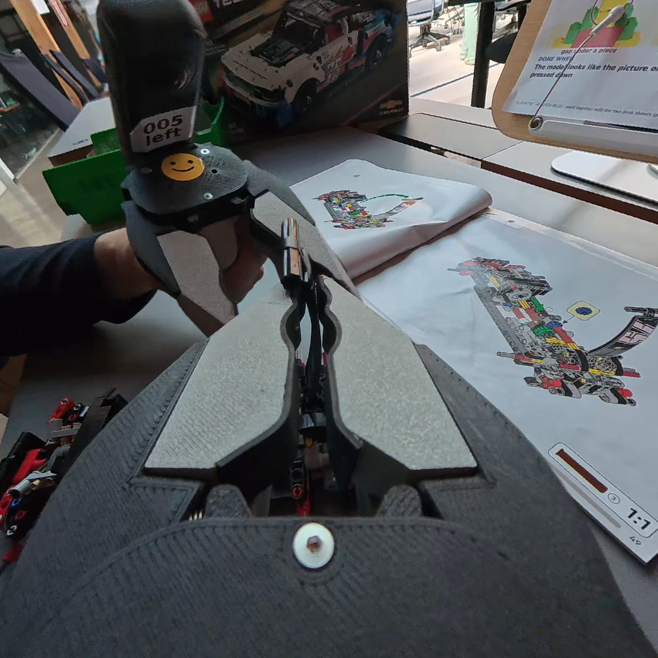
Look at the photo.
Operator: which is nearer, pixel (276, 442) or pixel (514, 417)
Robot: Pixel (276, 442).
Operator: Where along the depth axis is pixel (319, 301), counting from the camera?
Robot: The camera is 125 mm from pixel (319, 301).
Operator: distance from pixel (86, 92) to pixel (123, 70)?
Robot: Best guess: 3306 mm.
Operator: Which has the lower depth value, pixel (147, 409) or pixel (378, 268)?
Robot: Pixel (147, 409) is closer to the camera.
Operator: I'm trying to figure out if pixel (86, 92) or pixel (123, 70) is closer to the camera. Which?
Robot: Pixel (123, 70) sits closer.
